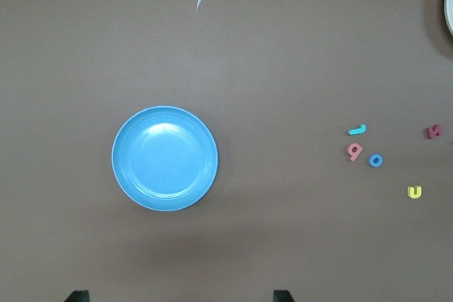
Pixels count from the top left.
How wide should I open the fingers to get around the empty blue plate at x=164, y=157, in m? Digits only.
0.198
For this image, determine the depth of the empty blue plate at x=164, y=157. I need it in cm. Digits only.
59.5
